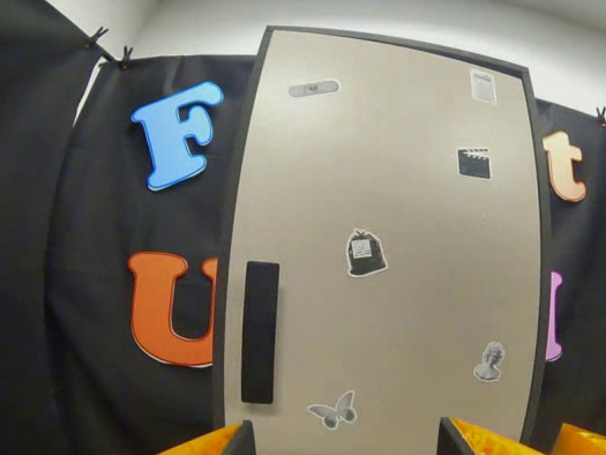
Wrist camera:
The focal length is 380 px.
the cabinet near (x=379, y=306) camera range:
35 cm.
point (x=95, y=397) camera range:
71 cm.
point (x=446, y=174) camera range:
38 cm.
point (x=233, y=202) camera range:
37 cm.
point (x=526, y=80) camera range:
42 cm.
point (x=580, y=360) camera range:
73 cm.
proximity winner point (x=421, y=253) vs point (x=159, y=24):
Point (x=421, y=253).
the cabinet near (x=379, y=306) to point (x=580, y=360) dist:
84 cm.
